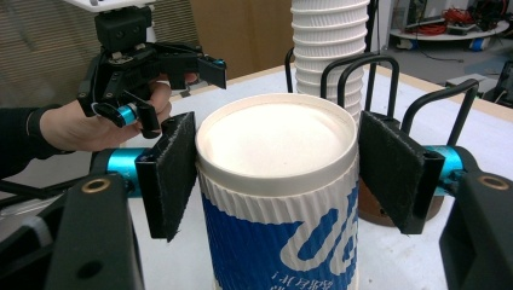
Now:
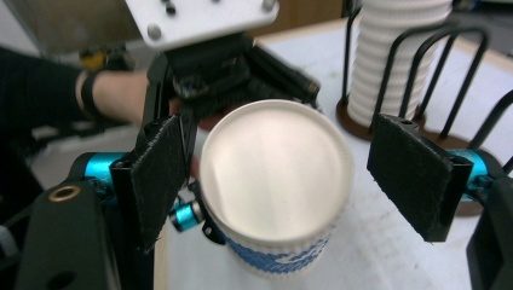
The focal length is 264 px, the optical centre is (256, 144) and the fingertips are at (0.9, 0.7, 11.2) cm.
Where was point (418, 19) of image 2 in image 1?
[340, 53]
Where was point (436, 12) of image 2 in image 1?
[354, 46]
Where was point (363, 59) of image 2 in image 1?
[303, 90]
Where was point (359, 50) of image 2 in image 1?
[299, 83]
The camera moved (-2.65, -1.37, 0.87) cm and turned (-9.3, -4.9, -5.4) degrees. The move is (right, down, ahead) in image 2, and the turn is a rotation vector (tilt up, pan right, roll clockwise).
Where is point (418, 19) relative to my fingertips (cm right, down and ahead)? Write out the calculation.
Match in image 1: (340, 53)
Lens distortion: small
With the camera's turn undone = (340, 53) rotated by (9.3, 4.9, 5.4) degrees = (384, 8)
Shift in x = 384 − 418 = -34 px
Pixels from centre = 384 − 256 = 128 px
Depth = (focal length × move right − pixels from centre × move ahead) ÷ shift = (264 × (-2.65) − 128 × 0.87) ÷ (-34) = (-699.6 − 111.36) ÷ (-34) = -810.96 ÷ (-34) = 23.9 cm
Right of the camera ≈ 14.8 cm
Down from the camera ≈ -11.4 cm
Offset = (right, down, depth) − fingertips = (14.8, -11.4, 23.9) − (0.9, 0.7, 11.2) = (13.9, -12.1, 12.7) cm
If I closed now, would that point be between the fingertips? no
